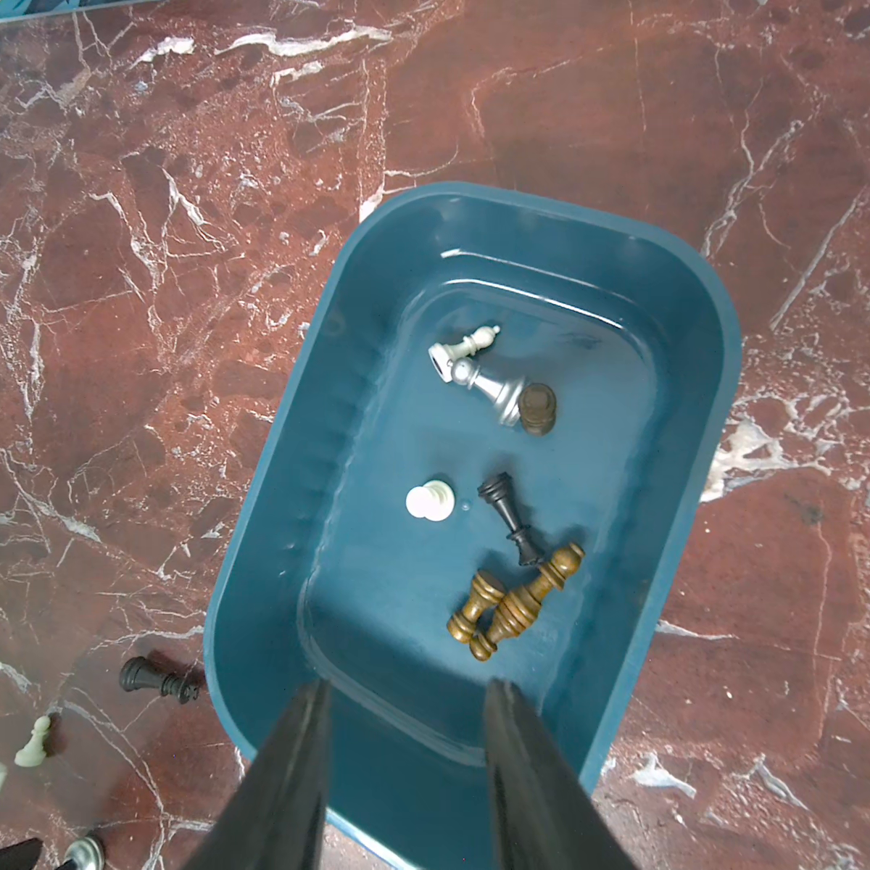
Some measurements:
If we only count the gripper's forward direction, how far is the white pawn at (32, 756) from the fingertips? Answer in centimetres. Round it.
12 cm.
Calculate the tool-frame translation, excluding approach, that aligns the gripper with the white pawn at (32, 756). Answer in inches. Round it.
9 in to the left / 9 in down.
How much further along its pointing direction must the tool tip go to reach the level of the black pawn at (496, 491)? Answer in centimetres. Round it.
14 cm.
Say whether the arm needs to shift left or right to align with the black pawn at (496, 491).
Right.
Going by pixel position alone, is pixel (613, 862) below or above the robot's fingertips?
Below.
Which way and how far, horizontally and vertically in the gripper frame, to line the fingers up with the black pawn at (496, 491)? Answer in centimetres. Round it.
4 cm to the right / 4 cm down.
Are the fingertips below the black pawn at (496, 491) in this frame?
Yes.
